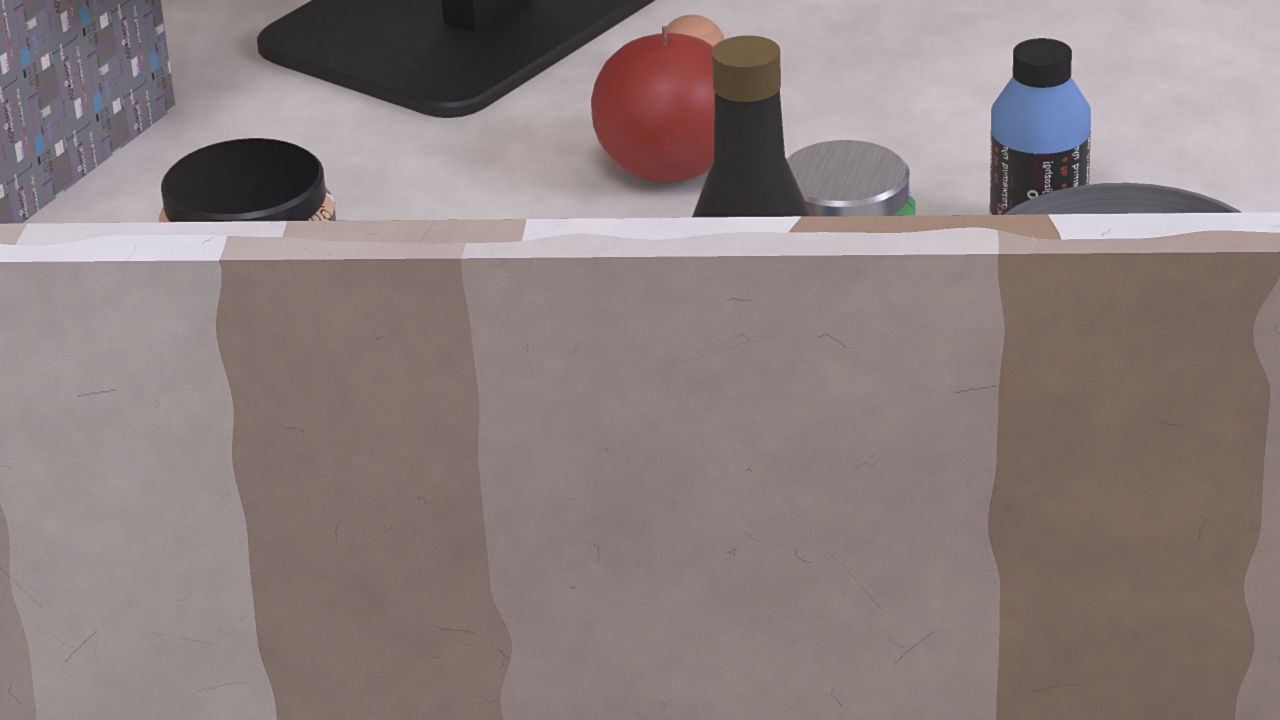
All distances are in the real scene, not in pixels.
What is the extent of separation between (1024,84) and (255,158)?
0.398 m

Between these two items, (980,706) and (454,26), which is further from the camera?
(454,26)

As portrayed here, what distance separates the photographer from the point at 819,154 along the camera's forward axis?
1612 millimetres

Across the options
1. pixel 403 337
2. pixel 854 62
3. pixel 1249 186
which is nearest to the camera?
pixel 403 337

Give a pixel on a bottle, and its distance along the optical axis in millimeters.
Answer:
[1038, 127], 1671 millimeters

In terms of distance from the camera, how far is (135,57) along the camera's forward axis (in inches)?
73.09

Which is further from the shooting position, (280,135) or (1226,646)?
(280,135)

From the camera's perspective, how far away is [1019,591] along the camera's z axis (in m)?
0.901

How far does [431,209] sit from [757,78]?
40.6 cm

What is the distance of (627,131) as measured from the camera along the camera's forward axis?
1763 mm

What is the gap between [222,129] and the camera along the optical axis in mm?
1879

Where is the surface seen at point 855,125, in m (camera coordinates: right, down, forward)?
(0.122, -0.132, 1.849)

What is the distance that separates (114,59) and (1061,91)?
1.764 ft

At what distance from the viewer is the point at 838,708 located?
927 mm

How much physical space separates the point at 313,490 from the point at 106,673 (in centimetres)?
9.2

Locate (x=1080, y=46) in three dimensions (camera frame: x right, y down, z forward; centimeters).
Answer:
(25.8, -18.3, 191.7)

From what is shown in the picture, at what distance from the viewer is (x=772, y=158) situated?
144.5 centimetres

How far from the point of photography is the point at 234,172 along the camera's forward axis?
60.89 inches
